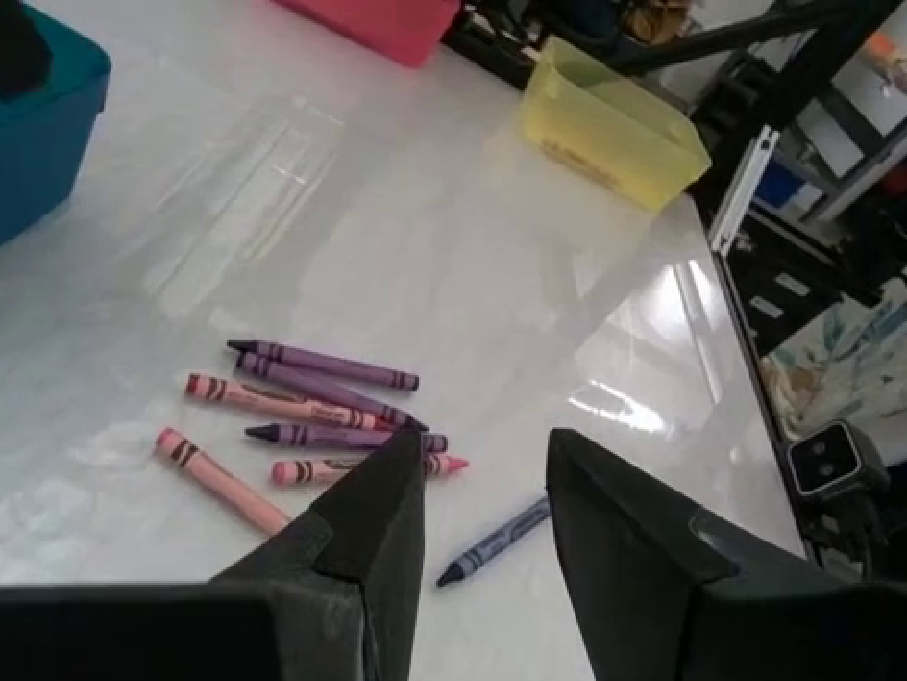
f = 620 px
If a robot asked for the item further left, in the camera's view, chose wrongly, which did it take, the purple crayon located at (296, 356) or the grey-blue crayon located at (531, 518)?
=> the grey-blue crayon
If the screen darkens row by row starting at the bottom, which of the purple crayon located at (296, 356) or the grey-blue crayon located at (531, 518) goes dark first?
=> the grey-blue crayon
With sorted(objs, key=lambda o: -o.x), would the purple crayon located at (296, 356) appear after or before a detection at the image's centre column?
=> after
